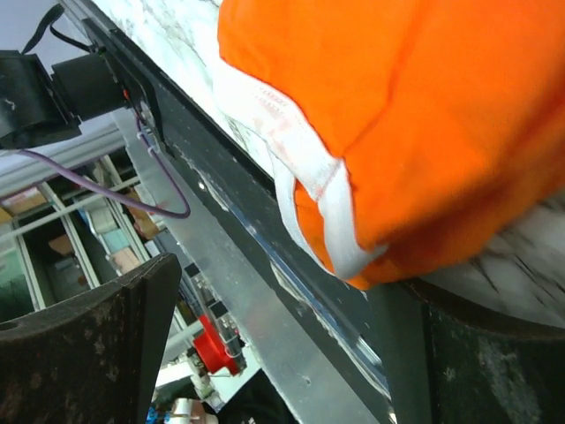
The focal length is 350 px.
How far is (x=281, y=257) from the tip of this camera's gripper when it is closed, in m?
0.110

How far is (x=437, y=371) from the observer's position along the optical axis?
78 millimetres

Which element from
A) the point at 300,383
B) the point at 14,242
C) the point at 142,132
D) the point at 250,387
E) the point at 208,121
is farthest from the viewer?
the point at 14,242

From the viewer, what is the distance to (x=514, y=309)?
100 millimetres

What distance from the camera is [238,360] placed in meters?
1.002

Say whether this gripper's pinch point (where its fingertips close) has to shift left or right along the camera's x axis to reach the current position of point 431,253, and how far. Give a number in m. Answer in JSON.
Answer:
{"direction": "right", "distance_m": 0.041}

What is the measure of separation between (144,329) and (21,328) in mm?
44

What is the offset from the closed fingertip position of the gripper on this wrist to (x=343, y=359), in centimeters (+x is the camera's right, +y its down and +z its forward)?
(4.7, 8.1, 9.1)

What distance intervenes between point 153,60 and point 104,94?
0.105 m

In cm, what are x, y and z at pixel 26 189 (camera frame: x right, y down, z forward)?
(-52.5, -5.1, 69.1)

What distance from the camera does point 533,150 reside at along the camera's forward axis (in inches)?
2.37

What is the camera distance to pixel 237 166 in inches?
9.54

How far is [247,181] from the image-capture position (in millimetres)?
240

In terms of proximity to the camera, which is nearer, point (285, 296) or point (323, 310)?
point (323, 310)

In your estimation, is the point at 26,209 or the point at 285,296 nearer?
the point at 285,296

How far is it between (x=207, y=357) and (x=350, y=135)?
3.322 feet

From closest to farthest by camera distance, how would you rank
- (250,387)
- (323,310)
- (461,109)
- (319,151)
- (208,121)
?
1. (461,109)
2. (319,151)
3. (323,310)
4. (208,121)
5. (250,387)

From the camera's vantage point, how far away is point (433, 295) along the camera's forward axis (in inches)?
3.64

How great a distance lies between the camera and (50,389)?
6.7 centimetres

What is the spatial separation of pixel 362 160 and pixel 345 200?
0.010 meters

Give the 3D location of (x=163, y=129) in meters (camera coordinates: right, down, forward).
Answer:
(-0.128, -0.090, 0.364)

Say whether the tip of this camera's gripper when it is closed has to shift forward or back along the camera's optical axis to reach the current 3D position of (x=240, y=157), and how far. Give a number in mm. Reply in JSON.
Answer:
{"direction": "forward", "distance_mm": 87}

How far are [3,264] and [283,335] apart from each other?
114.25 inches

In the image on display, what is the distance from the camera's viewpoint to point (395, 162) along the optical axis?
7.2 centimetres

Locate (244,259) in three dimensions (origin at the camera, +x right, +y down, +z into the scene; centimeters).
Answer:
(-4.0, 4.5, 34.7)

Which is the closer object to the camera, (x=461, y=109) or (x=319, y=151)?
(x=461, y=109)

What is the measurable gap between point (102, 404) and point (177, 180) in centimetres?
39.6
